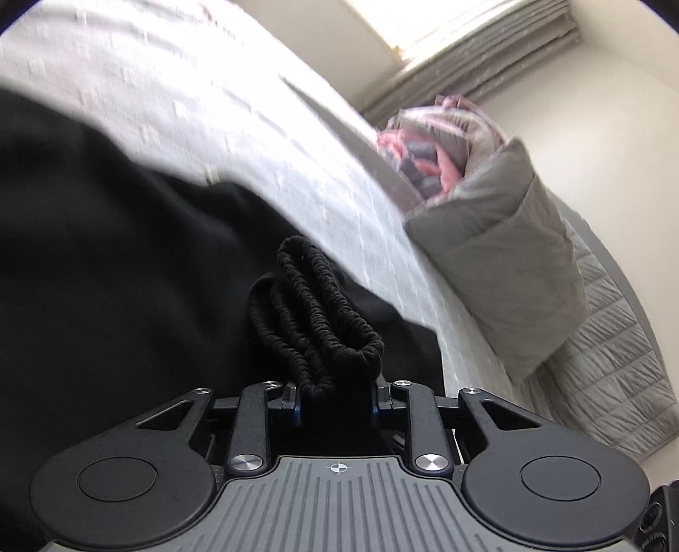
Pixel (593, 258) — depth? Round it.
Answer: roughly 111 cm
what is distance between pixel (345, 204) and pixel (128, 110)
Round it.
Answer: roughly 32 cm
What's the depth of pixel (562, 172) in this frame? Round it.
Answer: roughly 138 cm
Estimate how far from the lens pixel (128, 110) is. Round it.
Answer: roughly 18 cm
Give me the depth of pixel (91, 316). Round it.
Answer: roughly 10 cm
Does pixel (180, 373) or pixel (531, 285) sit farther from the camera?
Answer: pixel (531, 285)
